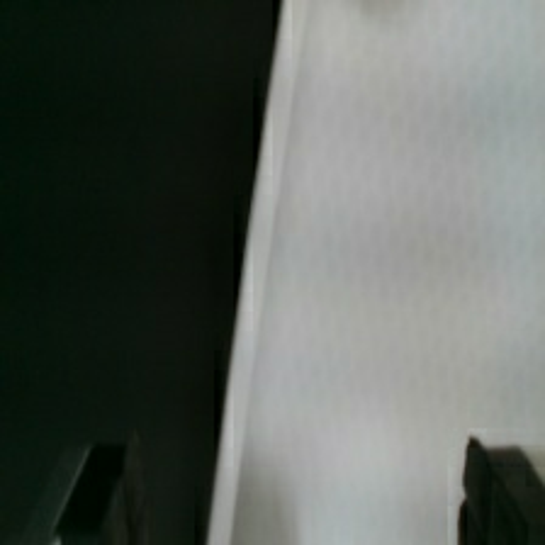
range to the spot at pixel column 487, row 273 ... 14.6 centimetres
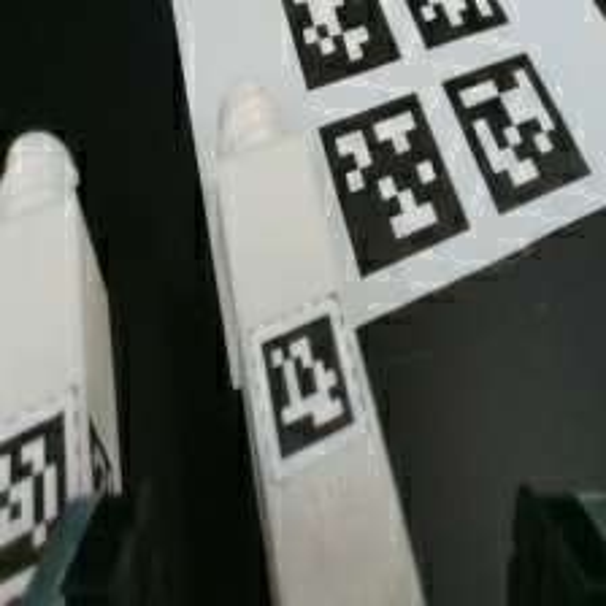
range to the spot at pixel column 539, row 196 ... 17.9 centimetres
